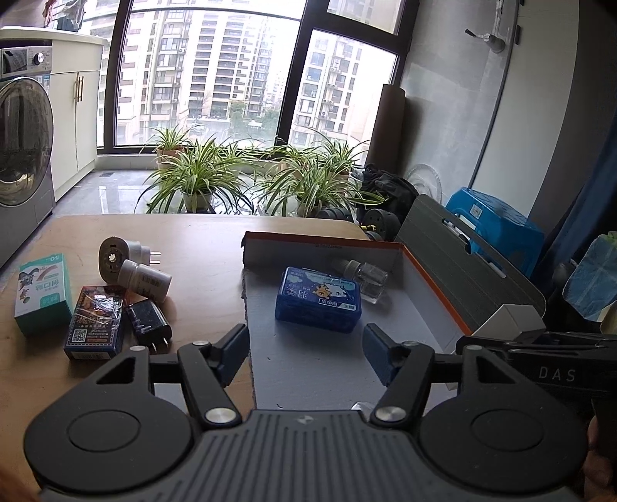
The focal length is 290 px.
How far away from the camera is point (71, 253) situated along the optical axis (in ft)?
1.002

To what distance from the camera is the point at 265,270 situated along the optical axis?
0.363 metres

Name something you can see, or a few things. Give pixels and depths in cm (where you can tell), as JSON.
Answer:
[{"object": "round white plug adapter", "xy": [115, 253], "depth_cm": 26.2}, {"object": "blue packet", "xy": [318, 305], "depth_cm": 28.3}, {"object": "dark card pack", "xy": [96, 328], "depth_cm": 20.9}, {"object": "shallow orange-rimmed cardboard box", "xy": [424, 278], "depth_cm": 35.0}, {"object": "black charger", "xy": [148, 322], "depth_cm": 23.2}, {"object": "green-white carton", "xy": [40, 293]}]

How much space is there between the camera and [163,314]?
0.271 m

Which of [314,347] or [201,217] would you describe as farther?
[201,217]

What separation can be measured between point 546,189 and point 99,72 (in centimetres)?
231.6

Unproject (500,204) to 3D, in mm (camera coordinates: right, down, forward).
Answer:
(640, -200, 785)

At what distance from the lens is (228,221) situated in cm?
45.3

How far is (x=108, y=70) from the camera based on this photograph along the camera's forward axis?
3.822ft

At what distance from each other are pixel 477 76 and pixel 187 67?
1642 millimetres

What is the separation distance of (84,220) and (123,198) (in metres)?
1.067

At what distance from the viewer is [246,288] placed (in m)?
0.330

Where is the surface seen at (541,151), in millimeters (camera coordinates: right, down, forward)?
(888, -427, 756)

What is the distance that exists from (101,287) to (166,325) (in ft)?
0.321

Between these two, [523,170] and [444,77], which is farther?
[444,77]

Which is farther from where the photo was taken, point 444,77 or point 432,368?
point 444,77

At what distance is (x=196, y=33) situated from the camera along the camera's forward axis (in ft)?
4.062

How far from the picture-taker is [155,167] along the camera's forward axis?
159.3cm
